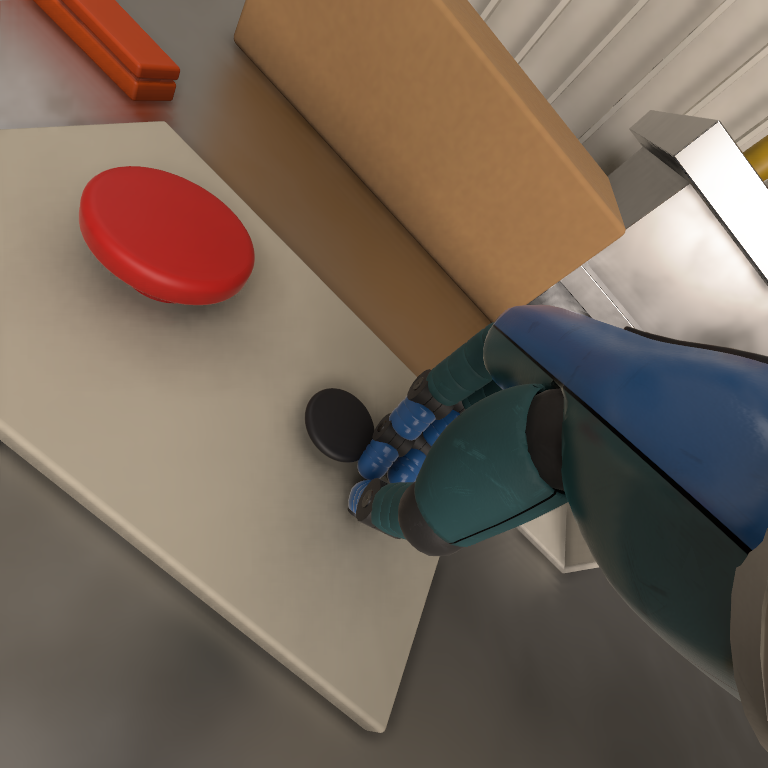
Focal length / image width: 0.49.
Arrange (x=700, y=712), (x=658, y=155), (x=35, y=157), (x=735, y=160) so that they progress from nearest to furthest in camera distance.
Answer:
(x=35, y=157)
(x=700, y=712)
(x=735, y=160)
(x=658, y=155)

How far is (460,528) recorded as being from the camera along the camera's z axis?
9.7 cm

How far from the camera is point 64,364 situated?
0.129 metres

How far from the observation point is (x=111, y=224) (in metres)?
0.130

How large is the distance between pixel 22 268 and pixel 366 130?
11.06 inches

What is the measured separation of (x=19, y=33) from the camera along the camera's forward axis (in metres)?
0.197

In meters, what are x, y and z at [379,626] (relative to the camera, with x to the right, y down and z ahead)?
(-0.002, 0.095, 0.152)

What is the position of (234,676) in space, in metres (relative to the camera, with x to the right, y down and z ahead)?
(-0.049, 0.095, 0.127)

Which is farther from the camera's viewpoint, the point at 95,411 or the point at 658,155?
the point at 658,155

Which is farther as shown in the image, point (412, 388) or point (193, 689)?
point (412, 388)

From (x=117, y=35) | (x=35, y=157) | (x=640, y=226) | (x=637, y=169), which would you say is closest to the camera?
(x=35, y=157)

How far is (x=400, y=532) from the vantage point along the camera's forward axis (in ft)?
0.388

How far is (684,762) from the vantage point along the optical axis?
0.245 m

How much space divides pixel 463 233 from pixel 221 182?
0.204 m

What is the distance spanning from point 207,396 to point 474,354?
4.10 inches

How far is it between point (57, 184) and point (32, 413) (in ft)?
0.334

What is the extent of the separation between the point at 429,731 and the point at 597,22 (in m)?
1.413

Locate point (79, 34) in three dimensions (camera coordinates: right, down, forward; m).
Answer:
(-0.166, -0.191, 0.213)

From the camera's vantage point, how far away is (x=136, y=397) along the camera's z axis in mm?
138

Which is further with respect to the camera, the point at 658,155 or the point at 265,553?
the point at 658,155

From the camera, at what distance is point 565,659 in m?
0.224

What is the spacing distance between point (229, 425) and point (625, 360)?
0.444 feet

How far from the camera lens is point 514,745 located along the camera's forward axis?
17.8 cm
